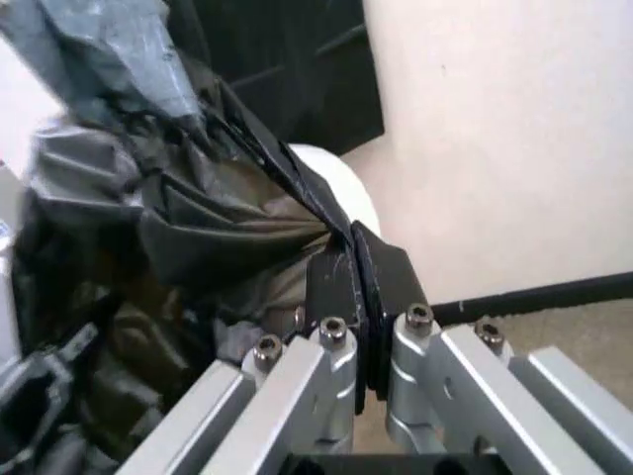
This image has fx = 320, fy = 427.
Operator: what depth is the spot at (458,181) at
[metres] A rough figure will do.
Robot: 0.52
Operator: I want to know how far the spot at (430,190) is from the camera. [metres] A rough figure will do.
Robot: 0.54
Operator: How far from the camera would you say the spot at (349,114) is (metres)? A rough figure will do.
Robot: 0.44
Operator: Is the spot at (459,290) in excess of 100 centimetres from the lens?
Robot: No
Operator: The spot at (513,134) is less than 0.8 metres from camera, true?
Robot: Yes
